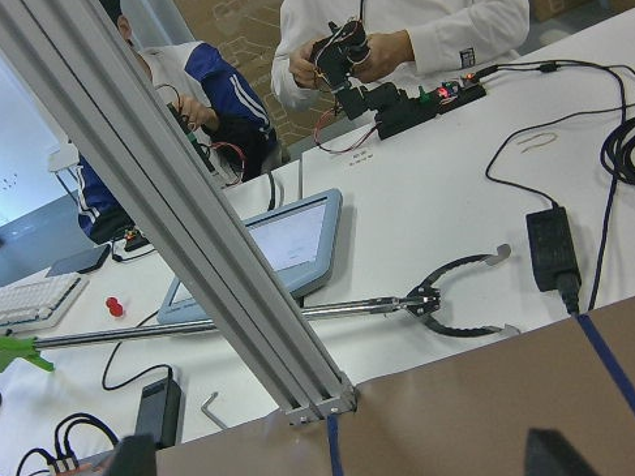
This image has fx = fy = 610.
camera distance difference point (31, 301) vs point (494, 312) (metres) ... 0.477
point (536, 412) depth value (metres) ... 0.487
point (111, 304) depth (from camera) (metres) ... 1.013
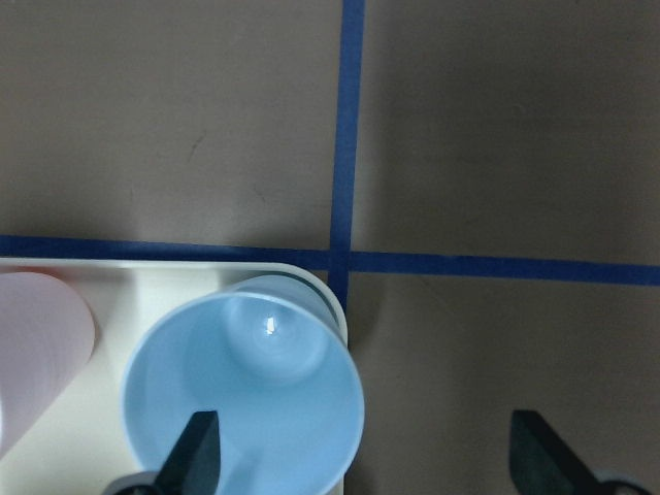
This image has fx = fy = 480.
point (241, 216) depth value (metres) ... 0.227
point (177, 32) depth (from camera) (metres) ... 0.216
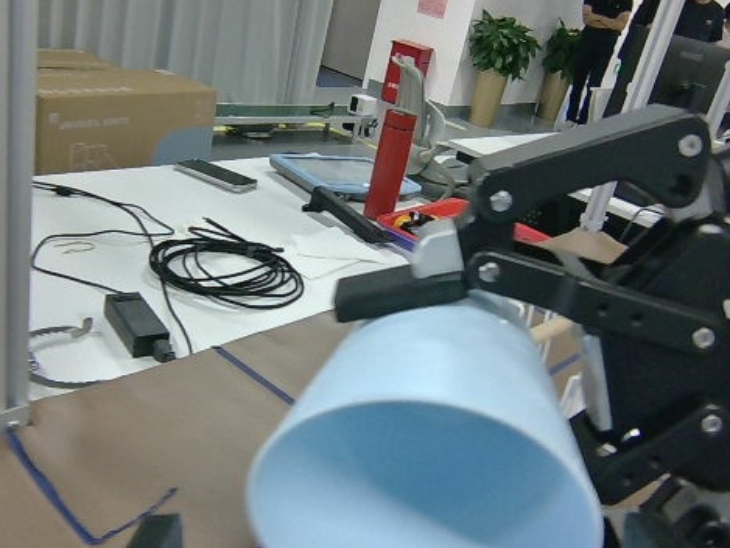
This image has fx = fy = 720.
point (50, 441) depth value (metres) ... 0.579
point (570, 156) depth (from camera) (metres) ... 0.211
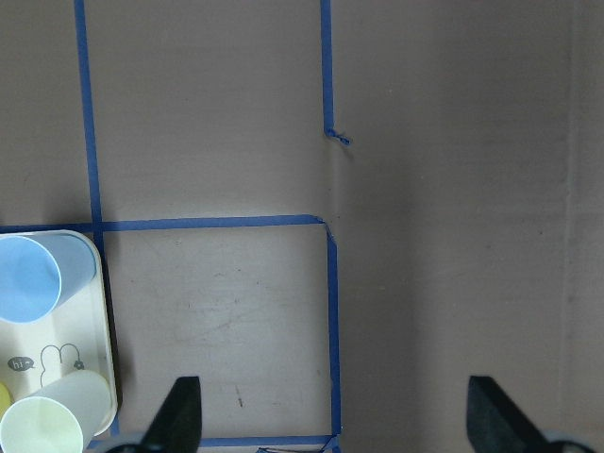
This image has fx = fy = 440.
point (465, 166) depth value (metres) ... 0.438
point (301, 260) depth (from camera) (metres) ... 0.452
